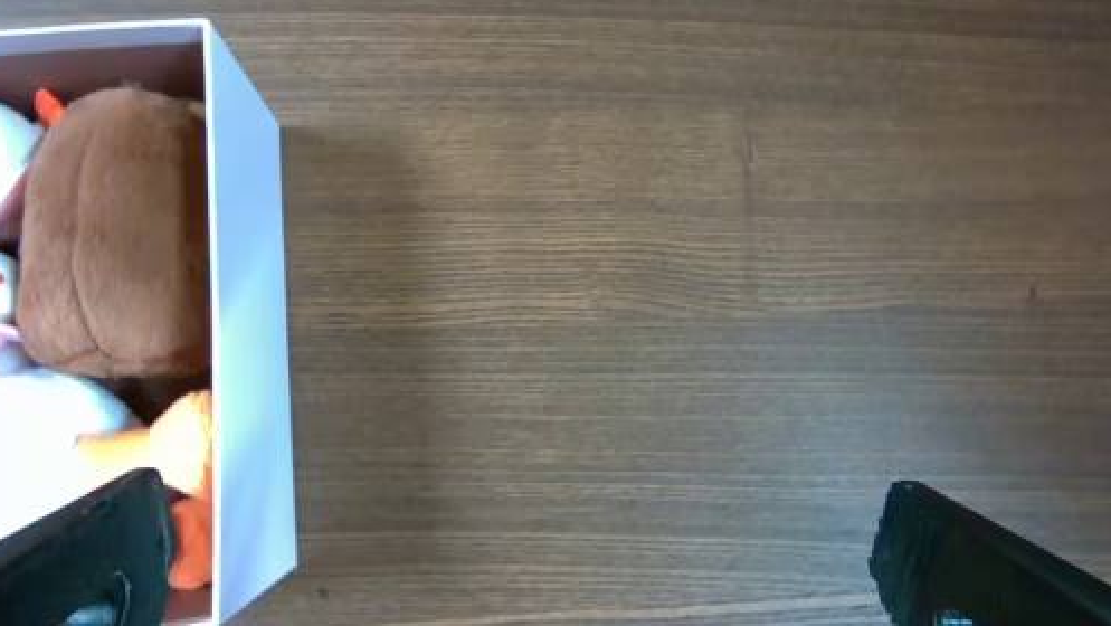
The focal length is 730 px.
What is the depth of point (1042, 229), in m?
0.347
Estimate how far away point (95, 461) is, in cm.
23.2
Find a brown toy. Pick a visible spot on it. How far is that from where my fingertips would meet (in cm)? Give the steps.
Where the fingertips would meet: pixel (534, 508), depth ≈ 9.5 cm
Brown toy: pixel (112, 296), depth ≈ 23.2 cm
Ahead = object depth - fingertip depth = 23.2 - 9.5 = 13.7 cm
Right of the fingertips ≈ -13.6 cm
Down from the fingertips ≈ -1.7 cm
Distance = sqrt(ahead^2 + right^2 + down^2) = sqrt(13.7^2 + (-13.6)^2 + (-1.7)^2) = 19.4 cm
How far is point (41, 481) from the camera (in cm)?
22.9
